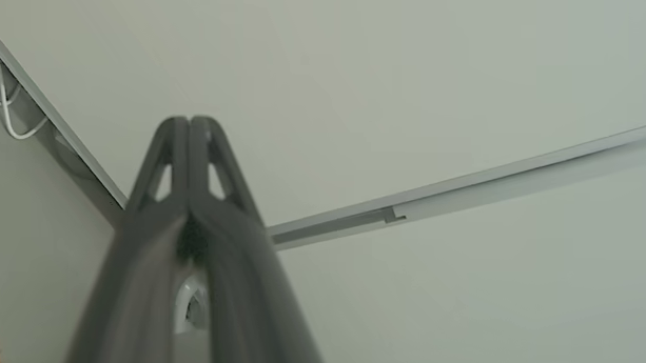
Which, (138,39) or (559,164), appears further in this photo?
(559,164)

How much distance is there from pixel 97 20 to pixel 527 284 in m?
0.919

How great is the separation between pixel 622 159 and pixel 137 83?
0.745m

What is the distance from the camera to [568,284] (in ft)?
3.668

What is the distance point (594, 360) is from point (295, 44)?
1.028m

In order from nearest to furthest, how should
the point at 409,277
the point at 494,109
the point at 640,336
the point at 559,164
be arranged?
the point at 494,109
the point at 559,164
the point at 409,277
the point at 640,336

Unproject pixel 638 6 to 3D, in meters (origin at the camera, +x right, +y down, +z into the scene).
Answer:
(0.396, -0.225, 0.720)

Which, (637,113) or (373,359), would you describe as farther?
(373,359)

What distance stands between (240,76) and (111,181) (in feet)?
1.028

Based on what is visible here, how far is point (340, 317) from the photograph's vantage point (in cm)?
116.4

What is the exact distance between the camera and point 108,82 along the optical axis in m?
0.708

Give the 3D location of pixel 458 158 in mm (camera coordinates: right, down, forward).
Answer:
(208, -41, 884)

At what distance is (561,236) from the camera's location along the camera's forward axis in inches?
40.19

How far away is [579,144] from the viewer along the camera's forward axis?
884 mm

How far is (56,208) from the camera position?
0.801m

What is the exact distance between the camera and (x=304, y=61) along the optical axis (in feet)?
2.370

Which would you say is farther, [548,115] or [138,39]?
[548,115]

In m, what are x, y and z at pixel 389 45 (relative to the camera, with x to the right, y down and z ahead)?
(0.090, -0.186, 0.721)

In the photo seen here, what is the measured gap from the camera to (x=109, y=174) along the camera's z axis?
0.837 meters

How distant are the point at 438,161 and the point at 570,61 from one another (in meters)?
0.232

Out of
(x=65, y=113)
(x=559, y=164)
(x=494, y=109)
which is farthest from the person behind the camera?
(x=559, y=164)

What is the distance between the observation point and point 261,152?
832mm

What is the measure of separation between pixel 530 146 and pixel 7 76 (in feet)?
2.737
